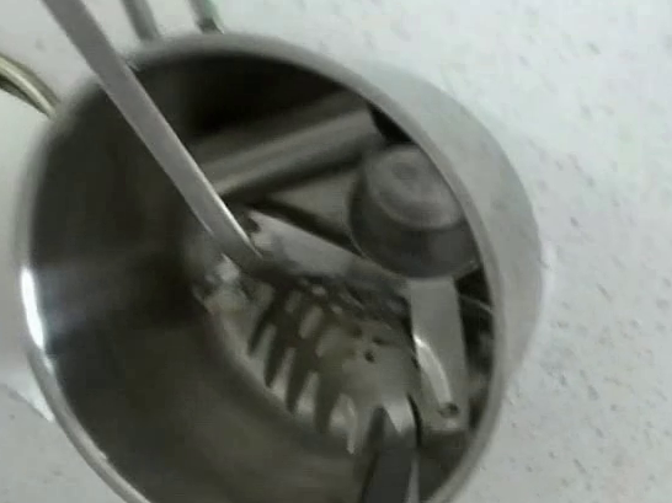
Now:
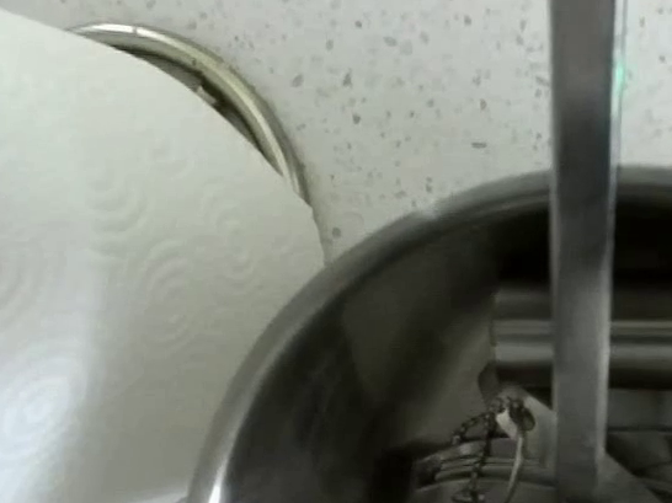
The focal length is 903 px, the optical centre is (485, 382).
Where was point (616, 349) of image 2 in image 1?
[268, 163]
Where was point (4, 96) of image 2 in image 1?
out of view
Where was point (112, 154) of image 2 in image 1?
out of view
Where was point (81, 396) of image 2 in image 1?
out of view
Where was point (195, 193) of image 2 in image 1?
out of view
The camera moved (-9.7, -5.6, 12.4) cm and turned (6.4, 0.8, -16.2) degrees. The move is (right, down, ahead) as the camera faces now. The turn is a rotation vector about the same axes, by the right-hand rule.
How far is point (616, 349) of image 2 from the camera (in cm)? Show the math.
In image 1: (268, 163)
Lens distortion: small
Corrected for the turn = (268, 163) rotated by (-6.4, -0.8, 16.2) degrees = (314, 214)
Parallax in x = 314 - 616 = -302 px
Pixels from centre = 314 - 485 = -171 px
Depth = (focal length * move right - pixels from centre * move ahead) / parallax = (903 * (-9.7) - (-171) * 12.4) / (-302) = (-8759.1 - (-2120.4)) / (-302) = -6638.7 / (-302) = 22.0 cm
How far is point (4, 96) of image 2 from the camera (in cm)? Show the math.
In image 1: out of view, so can't triangulate
Depth ≈ 17.6 cm
